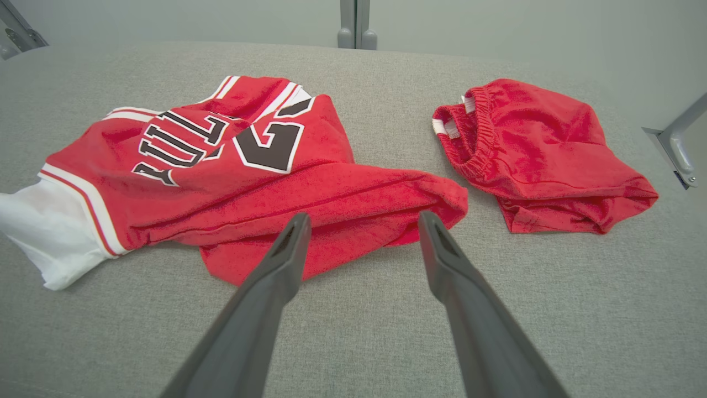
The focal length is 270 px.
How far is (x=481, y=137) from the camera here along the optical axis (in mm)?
247

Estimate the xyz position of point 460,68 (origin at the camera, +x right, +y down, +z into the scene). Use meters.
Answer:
(0.162, -0.195, 0.407)

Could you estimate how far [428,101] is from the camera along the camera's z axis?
348 millimetres

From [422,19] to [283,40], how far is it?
387 millimetres

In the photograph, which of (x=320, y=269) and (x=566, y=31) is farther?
(x=566, y=31)

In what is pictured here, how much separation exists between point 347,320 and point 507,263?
5.79 inches

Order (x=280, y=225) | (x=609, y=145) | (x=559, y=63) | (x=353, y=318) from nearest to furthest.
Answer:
(x=280, y=225), (x=353, y=318), (x=609, y=145), (x=559, y=63)

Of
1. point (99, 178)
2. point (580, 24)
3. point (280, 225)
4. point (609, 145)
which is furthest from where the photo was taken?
point (580, 24)

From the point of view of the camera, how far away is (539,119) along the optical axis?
0.930 ft

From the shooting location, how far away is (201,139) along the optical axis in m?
0.242

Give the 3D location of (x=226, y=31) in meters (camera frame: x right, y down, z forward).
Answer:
(-0.363, -0.478, 0.767)

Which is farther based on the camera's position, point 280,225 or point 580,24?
point 580,24

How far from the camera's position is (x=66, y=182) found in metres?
0.254

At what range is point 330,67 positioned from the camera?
39.2 cm

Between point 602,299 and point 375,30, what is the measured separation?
2.491 ft

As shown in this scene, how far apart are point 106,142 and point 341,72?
0.283 metres

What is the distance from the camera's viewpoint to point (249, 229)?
7.89 inches

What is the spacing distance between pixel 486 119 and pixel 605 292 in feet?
0.607

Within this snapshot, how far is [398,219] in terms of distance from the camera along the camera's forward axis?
0.629 feet

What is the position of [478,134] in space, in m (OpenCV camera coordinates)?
(0.115, -0.059, 0.250)

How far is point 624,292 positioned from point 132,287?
0.423 meters

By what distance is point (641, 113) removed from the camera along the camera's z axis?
31.14 inches

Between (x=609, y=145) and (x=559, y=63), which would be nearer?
(x=609, y=145)
